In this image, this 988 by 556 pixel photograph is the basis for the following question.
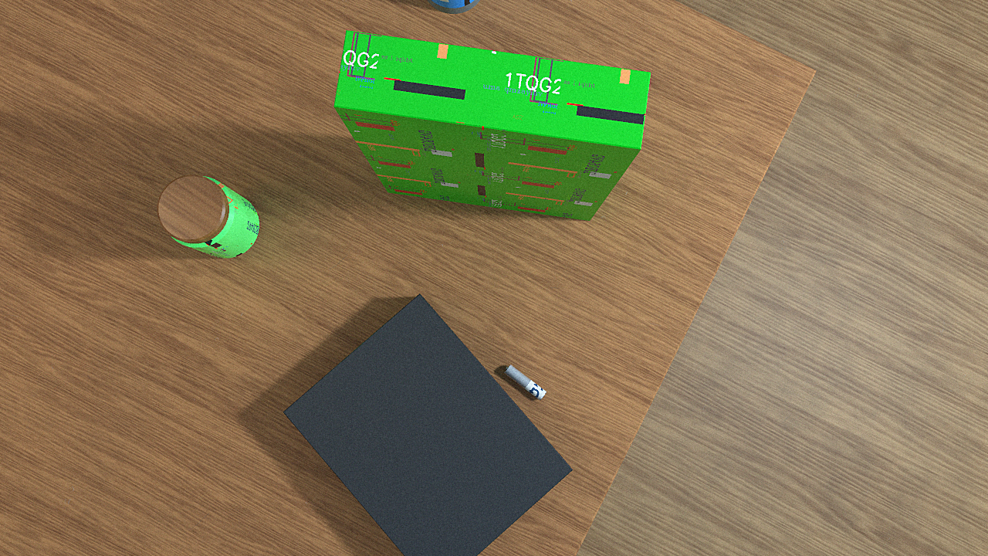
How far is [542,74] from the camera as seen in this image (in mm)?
569

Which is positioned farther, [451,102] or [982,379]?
[982,379]

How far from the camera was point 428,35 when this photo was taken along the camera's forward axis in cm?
87.9

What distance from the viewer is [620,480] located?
1.553 meters

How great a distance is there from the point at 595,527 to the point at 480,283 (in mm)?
840

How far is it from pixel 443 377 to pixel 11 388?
425 mm

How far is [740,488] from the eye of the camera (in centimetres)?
155.3

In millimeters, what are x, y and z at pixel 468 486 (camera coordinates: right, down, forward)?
(-24, 193, 801)

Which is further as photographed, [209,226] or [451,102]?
[209,226]

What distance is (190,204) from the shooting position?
752mm

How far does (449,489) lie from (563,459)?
108mm

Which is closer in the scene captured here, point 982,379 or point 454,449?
point 454,449

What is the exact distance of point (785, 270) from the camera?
62.54 inches

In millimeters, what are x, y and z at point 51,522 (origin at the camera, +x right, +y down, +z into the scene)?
(-426, 235, 834)

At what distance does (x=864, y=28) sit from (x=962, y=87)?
0.698 feet

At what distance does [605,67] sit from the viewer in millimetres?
569

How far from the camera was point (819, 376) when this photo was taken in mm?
1571
